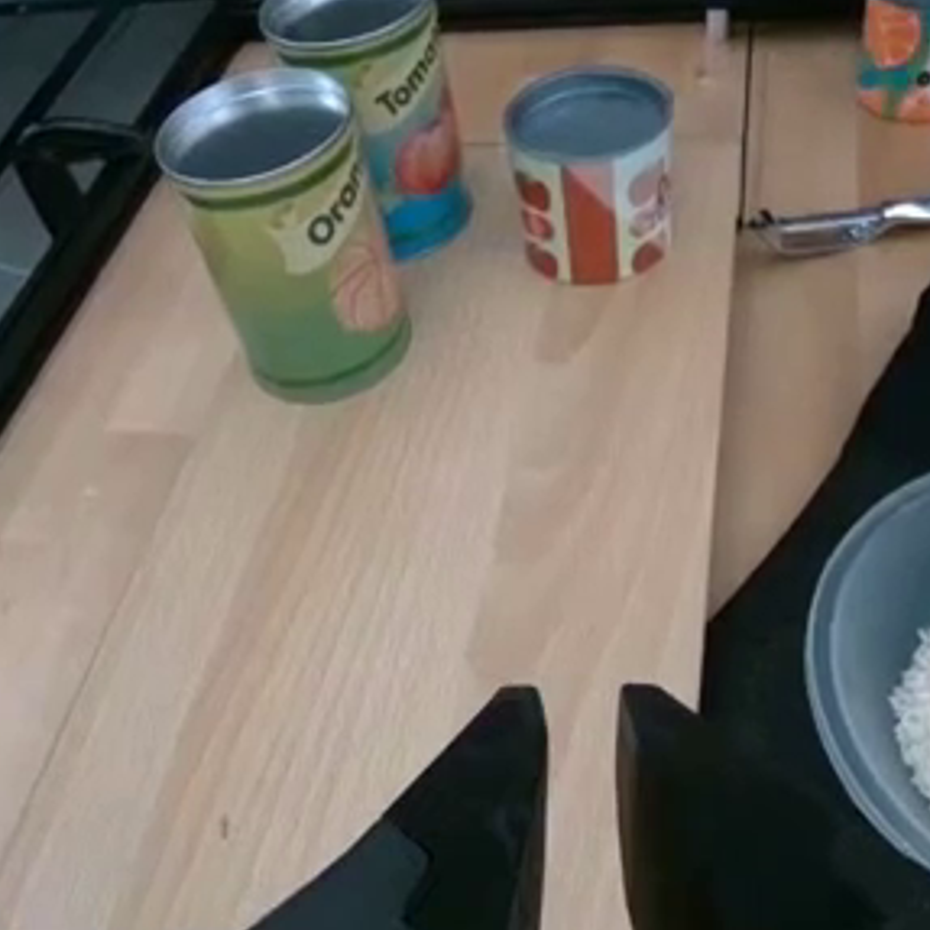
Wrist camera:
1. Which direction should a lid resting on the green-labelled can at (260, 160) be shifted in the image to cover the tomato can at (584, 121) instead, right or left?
right
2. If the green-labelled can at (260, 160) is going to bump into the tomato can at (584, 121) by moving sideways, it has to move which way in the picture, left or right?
right
